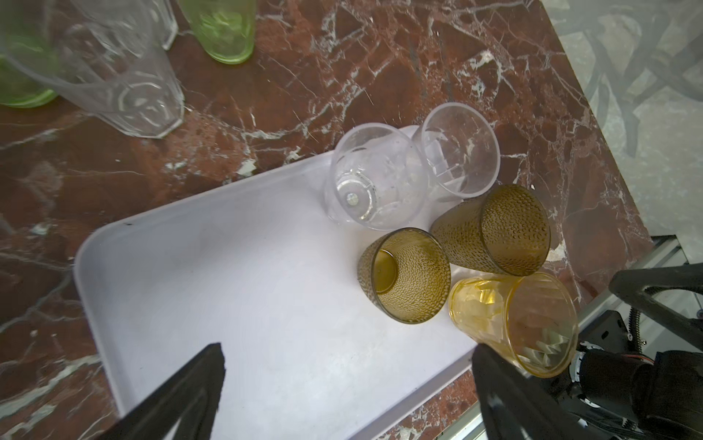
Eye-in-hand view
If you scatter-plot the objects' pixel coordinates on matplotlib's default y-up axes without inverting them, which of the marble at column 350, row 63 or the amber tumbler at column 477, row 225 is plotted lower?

the marble

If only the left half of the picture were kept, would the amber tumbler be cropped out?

yes

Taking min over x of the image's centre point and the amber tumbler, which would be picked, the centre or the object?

the centre

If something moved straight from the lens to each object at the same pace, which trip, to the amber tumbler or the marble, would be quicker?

the amber tumbler

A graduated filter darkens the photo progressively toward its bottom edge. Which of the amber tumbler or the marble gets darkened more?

the amber tumbler

